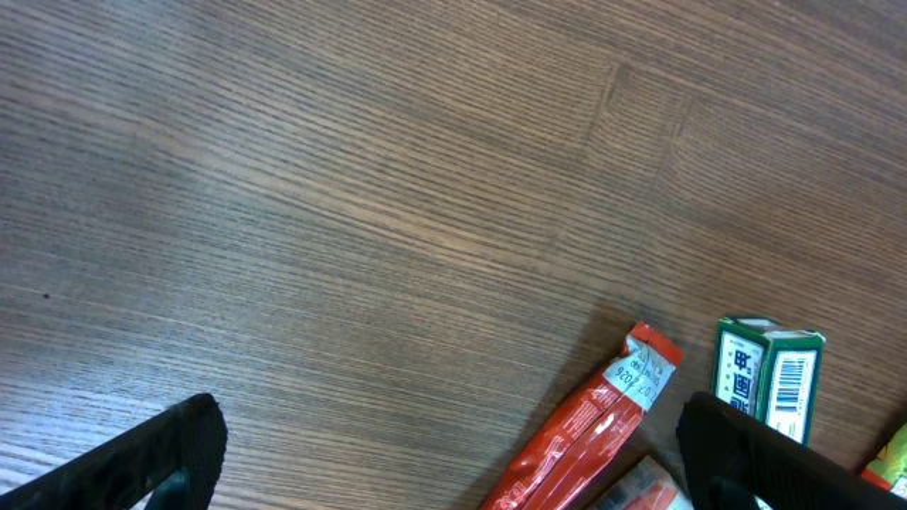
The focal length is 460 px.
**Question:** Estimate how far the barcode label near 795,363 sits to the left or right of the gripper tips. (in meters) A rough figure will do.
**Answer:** The sideways correction needed to align the end effector with the barcode label near 795,363 is 0.14 m to the right.

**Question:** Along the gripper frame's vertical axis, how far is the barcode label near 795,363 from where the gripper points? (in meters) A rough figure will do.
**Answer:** For the arm to point straight at the barcode label near 795,363, its up/down shift in the gripper's own frame is 0.05 m down.

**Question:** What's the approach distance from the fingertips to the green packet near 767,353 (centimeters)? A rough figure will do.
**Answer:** Ignoring sideways offset, the green packet near 767,353 is ahead of the fingertips along the gripper's axis by 8 cm.

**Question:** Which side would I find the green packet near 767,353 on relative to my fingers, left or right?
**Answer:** To reach the green packet near 767,353, the hand has to go right.

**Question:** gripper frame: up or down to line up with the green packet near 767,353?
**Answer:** In the gripper frame, the vertical direction toward the green packet near 767,353 is down.

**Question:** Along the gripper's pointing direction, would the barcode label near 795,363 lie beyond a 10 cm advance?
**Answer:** No.

